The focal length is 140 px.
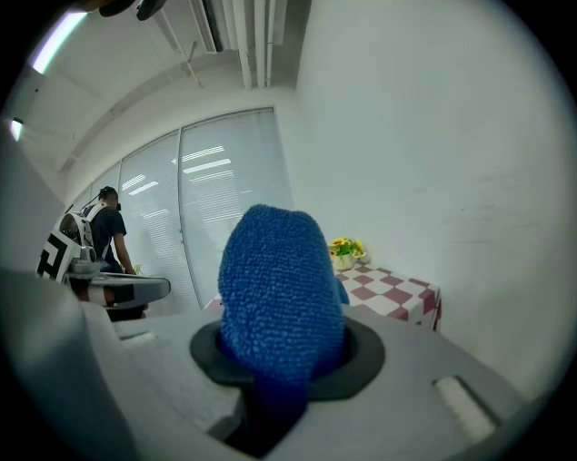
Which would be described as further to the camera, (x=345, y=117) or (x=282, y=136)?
(x=282, y=136)

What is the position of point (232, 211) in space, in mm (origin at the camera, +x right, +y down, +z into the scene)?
(-511, -169, 1182)

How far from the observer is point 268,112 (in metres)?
1.197

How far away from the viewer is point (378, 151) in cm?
43.9

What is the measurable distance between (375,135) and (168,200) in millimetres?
1696

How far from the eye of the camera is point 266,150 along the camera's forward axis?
1.205 meters

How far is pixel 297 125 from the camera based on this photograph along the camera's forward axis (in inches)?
46.97

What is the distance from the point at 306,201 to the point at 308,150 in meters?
0.506

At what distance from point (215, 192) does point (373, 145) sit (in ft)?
4.086

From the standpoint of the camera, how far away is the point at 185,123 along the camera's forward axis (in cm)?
106.7

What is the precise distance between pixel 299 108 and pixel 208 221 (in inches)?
58.16

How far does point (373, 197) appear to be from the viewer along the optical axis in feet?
1.775

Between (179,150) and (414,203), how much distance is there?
6.221 feet

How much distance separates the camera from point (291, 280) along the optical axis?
6.2 centimetres

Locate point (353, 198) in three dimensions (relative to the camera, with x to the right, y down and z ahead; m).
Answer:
(0.351, -0.176, 0.691)

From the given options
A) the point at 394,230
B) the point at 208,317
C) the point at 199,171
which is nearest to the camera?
the point at 208,317

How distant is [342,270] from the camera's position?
2.146ft

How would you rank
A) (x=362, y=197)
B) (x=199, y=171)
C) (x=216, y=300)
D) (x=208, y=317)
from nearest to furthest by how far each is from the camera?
(x=208, y=317), (x=216, y=300), (x=362, y=197), (x=199, y=171)

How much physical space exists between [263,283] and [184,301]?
1670 mm

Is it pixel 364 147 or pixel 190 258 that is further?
pixel 190 258

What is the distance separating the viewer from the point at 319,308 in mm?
60

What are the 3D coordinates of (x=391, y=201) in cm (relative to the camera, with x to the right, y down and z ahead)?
(39.5, -11.1, 44.7)
